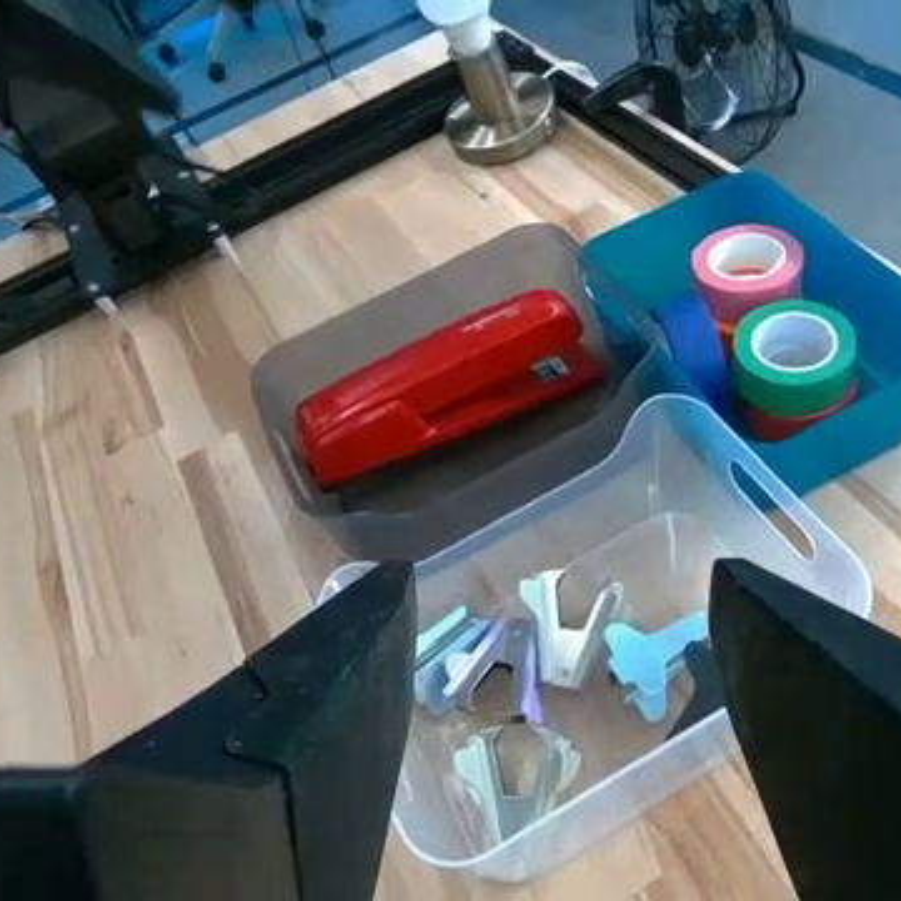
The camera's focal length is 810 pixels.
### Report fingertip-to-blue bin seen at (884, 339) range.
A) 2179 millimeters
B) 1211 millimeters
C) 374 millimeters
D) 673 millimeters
C)

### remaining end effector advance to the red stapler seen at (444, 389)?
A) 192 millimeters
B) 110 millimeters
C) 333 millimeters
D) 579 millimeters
C)

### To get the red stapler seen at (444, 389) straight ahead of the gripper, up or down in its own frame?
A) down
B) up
A)

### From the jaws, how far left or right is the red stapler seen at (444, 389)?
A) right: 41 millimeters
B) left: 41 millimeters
B)

